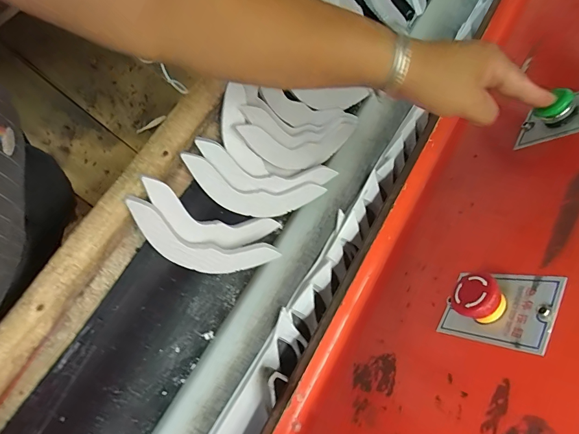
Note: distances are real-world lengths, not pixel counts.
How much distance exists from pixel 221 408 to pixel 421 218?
331 millimetres

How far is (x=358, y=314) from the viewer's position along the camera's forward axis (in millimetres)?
418

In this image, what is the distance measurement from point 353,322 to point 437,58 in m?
0.28

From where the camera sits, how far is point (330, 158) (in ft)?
1.72

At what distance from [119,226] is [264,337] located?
8.71 inches

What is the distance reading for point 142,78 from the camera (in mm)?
1267

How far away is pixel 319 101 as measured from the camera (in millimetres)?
540

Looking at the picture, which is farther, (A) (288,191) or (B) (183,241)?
(A) (288,191)

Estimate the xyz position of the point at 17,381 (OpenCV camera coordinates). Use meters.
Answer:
(-0.278, 0.168, 0.373)

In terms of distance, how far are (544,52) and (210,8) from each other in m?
0.65

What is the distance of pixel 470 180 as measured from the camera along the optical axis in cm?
42.5

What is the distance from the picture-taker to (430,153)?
0.51 meters

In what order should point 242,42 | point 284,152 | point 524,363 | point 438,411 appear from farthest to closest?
point 284,152
point 242,42
point 438,411
point 524,363

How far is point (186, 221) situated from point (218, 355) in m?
0.17

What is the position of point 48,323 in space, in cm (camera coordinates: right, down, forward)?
(-24.4, 10.8, 37.1)

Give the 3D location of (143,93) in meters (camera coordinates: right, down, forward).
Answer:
(-0.509, -0.431, 1.273)

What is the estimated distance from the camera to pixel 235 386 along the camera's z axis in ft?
1.46

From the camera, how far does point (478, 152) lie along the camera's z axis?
0.43 meters

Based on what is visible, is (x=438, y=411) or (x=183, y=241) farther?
(x=183, y=241)

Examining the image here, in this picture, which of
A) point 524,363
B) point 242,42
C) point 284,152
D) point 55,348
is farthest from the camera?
point 284,152

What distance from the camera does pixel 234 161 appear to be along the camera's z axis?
470 mm

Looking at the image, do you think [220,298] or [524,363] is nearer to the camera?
[524,363]

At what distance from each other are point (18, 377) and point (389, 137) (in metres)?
0.56
